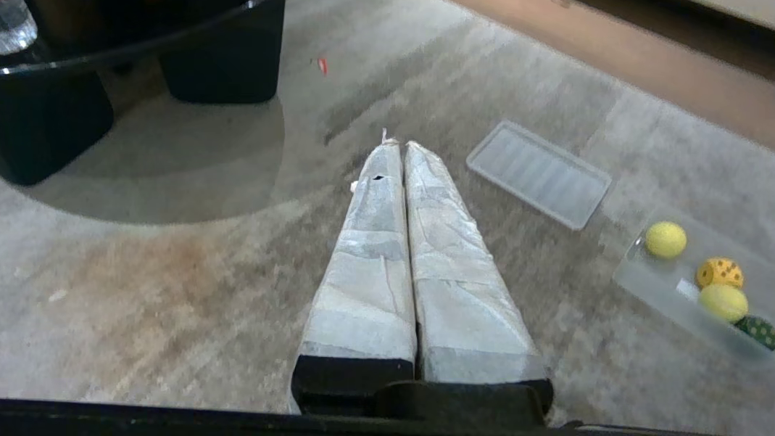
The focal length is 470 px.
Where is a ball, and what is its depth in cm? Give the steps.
Position in the image: (666, 239)
Edge pixels: (666, 221), (666, 258)
Apparent size = 258 - 221 = 37 px
Real size ≈ 6.8 cm
Depth = focal length · real size / apparent size = 470 · 6.8 / 37 = 86.4 cm
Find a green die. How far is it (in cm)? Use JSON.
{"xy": [753, 326], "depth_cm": 75.3}
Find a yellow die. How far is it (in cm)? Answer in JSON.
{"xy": [718, 271], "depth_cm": 81.7}
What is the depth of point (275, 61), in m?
1.02
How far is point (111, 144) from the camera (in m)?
1.00
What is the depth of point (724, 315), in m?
0.78
